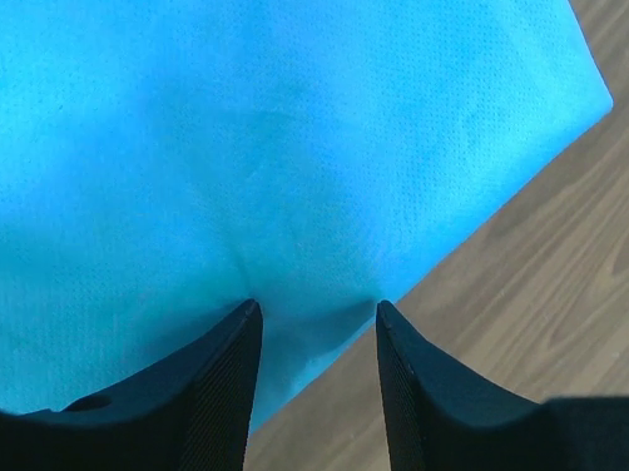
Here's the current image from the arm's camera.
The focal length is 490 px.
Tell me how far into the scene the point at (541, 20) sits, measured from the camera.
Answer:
6.2 inches
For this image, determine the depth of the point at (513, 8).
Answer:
6.1 inches
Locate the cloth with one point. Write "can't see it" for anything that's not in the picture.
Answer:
(246, 105)
